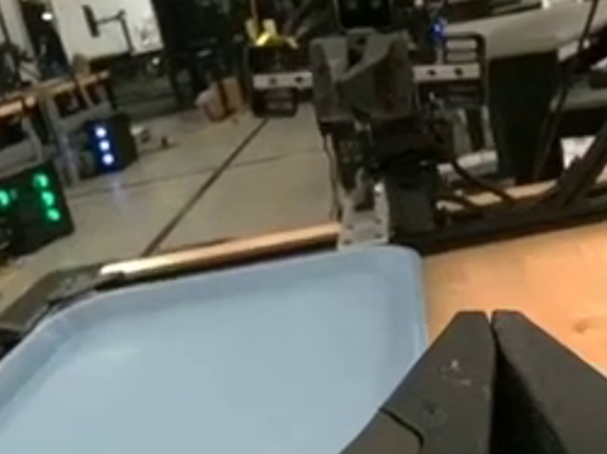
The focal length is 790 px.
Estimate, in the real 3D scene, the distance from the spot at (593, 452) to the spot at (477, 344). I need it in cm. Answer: 2.8 cm
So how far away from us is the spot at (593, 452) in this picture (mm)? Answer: 63 mm
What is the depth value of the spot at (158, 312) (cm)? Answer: 76.7 cm
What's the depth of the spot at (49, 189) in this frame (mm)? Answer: 4734 mm
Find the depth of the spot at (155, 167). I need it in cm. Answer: 576.1 cm
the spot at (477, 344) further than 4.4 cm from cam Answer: Yes
